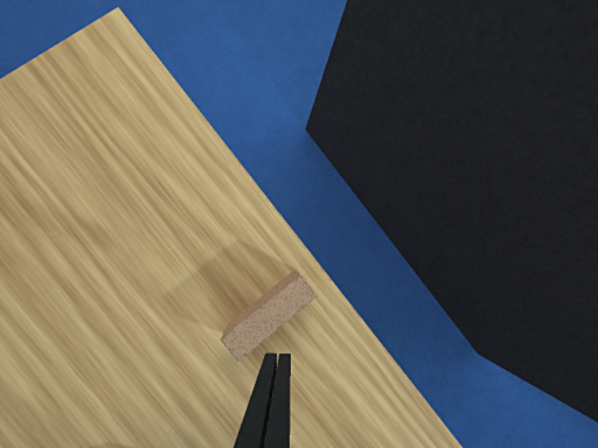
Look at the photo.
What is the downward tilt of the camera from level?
Roughly 83°
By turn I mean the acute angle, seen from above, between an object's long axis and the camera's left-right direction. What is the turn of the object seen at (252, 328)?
Roughly 38°
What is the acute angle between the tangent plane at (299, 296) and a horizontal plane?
Roughly 0°
